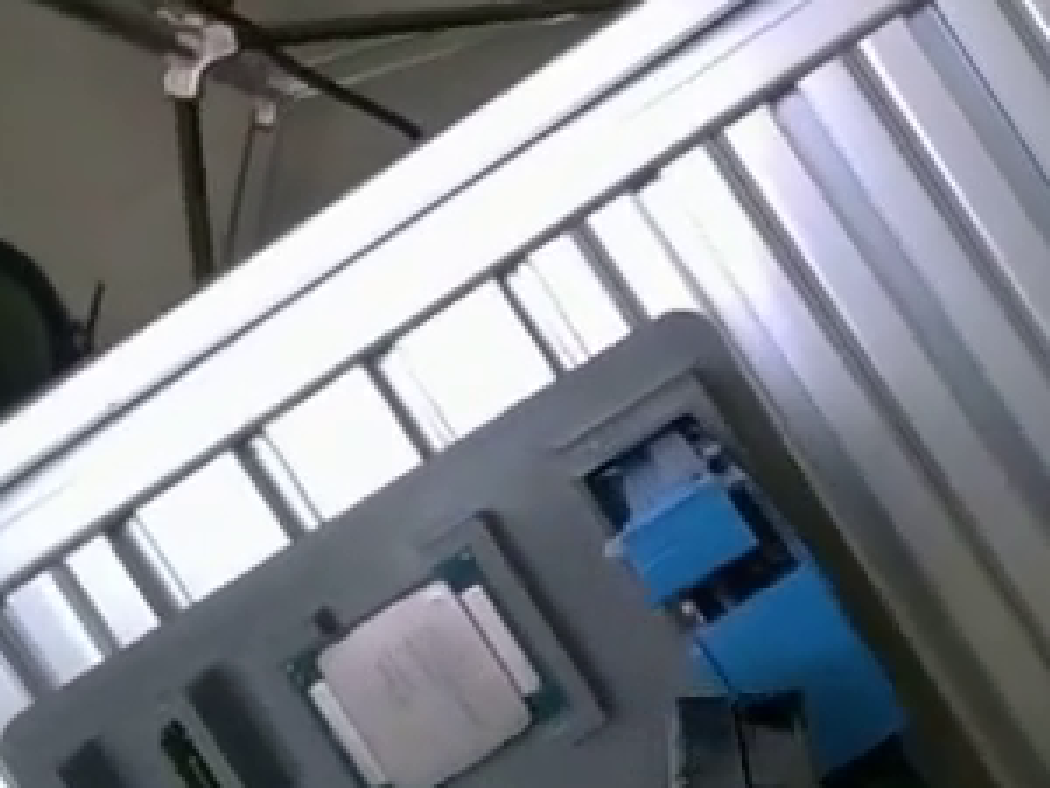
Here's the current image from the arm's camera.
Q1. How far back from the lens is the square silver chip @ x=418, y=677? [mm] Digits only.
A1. 323

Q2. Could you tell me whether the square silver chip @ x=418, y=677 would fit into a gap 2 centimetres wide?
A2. No

